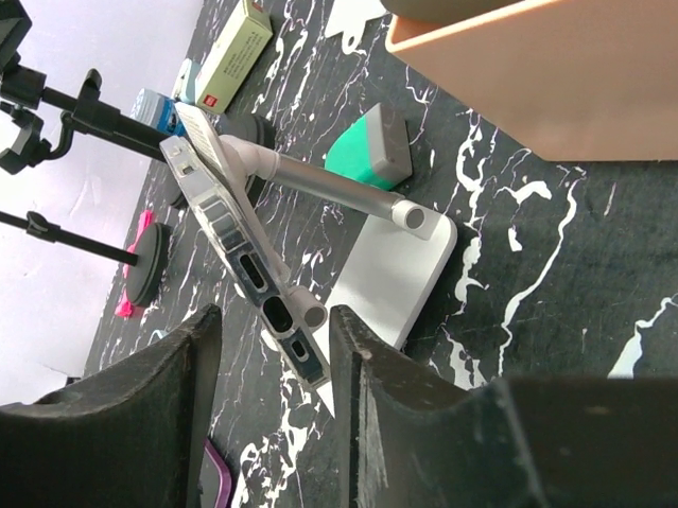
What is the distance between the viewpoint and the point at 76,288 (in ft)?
2.532

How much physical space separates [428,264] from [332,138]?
149 mm

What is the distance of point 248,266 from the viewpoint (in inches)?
6.01

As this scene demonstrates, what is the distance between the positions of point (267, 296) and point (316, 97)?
0.242 meters

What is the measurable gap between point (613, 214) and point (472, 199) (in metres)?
0.060

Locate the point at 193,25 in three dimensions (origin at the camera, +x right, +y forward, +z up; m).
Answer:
(-0.263, 0.809, 0.412)

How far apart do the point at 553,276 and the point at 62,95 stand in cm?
35.1

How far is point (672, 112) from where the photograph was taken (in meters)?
0.129

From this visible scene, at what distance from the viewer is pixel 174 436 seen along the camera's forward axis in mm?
82

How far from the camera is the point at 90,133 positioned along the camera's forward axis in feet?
1.186

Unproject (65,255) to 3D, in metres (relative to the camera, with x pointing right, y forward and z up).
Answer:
(-0.473, 0.751, -0.002)

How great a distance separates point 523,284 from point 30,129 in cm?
50.3

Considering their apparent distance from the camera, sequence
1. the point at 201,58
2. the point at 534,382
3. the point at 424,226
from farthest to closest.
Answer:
the point at 201,58, the point at 424,226, the point at 534,382

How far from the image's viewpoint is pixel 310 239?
0.307m

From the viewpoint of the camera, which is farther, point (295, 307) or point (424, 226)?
point (424, 226)

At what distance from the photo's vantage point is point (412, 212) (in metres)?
0.211

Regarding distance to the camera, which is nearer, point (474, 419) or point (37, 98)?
point (474, 419)

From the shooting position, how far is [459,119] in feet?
0.766

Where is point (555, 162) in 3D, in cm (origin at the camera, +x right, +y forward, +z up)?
(8.4, 18.7, 3.5)

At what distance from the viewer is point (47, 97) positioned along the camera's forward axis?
0.323m

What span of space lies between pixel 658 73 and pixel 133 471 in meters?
0.137

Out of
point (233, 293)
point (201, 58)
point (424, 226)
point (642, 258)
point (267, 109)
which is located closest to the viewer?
point (642, 258)

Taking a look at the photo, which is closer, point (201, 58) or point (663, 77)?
point (663, 77)
